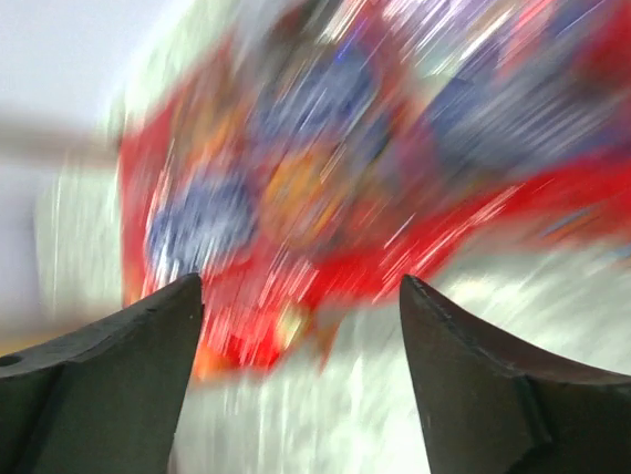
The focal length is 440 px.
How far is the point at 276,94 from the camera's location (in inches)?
9.19

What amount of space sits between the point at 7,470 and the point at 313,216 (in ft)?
0.561

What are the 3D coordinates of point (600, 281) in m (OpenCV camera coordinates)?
(0.152, 0.024, 0.231)

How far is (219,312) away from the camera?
27.9 centimetres

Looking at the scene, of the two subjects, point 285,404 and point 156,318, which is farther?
point 285,404

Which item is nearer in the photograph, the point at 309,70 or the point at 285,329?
the point at 309,70

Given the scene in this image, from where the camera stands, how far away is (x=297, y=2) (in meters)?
0.224

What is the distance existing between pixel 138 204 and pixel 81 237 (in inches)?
17.08

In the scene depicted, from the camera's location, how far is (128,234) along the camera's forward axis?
13.14 inches

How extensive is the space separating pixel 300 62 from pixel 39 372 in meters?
0.193

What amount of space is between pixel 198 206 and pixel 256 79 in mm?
88

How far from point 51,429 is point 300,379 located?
0.317 meters

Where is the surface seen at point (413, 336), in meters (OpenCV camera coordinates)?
(0.029, 0.030, 0.131)

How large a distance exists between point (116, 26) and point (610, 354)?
58.9cm

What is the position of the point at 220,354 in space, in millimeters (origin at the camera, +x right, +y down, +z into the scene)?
(-62, 77, 284)

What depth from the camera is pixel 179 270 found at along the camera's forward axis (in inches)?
11.58

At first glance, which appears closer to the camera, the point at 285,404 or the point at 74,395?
the point at 74,395

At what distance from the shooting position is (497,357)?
0.079 m

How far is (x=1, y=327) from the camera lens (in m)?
0.769

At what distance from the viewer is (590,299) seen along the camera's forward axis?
0.234 m

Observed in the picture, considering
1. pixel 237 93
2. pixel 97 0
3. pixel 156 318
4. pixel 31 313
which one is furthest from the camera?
pixel 31 313

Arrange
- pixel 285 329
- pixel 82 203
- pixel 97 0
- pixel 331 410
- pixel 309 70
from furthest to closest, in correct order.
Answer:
pixel 82 203
pixel 97 0
pixel 331 410
pixel 285 329
pixel 309 70

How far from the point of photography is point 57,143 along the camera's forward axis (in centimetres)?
69.6
